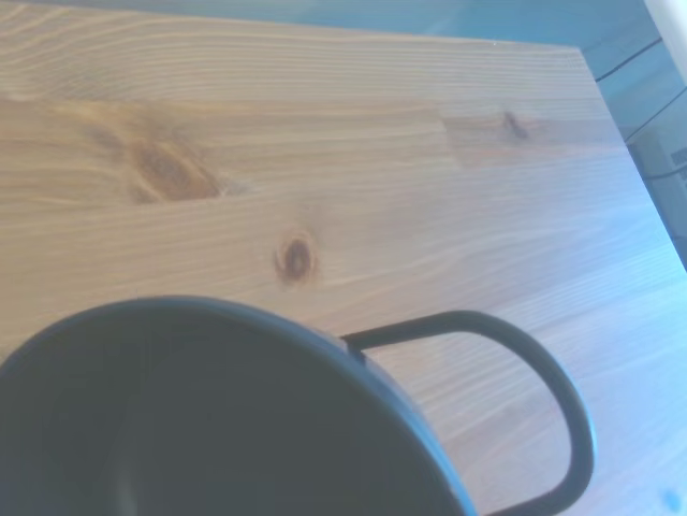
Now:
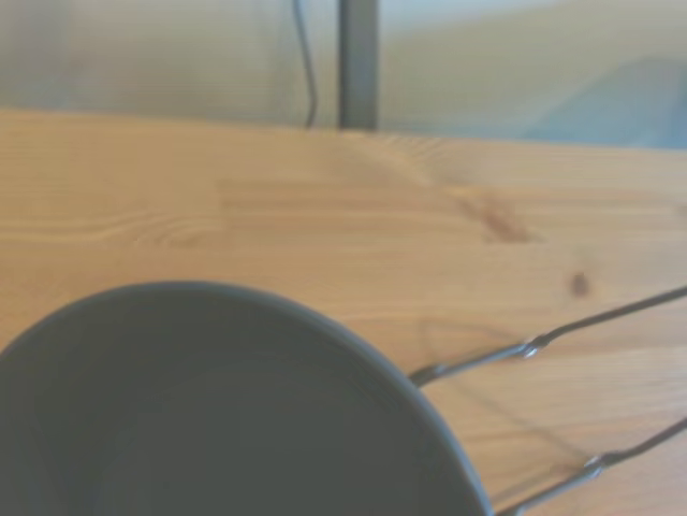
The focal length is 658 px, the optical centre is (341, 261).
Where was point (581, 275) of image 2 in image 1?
[301, 243]
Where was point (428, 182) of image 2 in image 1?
[26, 94]
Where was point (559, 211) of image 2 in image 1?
[274, 140]
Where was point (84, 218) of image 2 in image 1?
out of view
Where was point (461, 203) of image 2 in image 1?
[91, 133]
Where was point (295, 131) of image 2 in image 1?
out of view
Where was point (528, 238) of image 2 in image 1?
[217, 188]
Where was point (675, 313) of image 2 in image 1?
[435, 284]
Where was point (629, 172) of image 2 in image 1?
[382, 77]
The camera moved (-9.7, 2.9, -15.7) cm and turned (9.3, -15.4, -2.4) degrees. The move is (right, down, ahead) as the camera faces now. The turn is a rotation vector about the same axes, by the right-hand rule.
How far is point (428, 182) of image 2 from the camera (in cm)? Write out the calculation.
Match in image 1: (26, 94)
Lens distortion: small
With the camera's turn undone = (26, 94) rotated by (-9.3, 15.4, 2.4) degrees = (233, 205)
Parallax in x = 233 - 428 = -195 px
Pixels from centre = 233 - 341 = -108 px
Depth = (focal length * move right - pixels from centre * move ahead) / parallax = (658 * (-9.7) - (-108) * (-15.7)) / (-195) = (-6382.6 - 1695.6) / (-195) = -8078.2 / (-195) = 41.4 cm
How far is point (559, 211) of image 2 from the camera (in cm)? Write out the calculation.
Match in image 1: (274, 140)
Lens distortion: small
With the camera's turn undone = (274, 140) rotated by (-9.3, 15.4, 2.4) degrees = (455, 249)
Parallax in x = 455 - 559 = -104 px
Pixels from centre = 455 - 341 = 114 px
Depth = (focal length * move right - pixels from centre * move ahead) / parallax = (658 * (-9.7) - 114 * (-15.7)) / (-104) = (-6382.6 - (-1789.8)) / (-104) = -4592.8 / (-104) = 44.2 cm
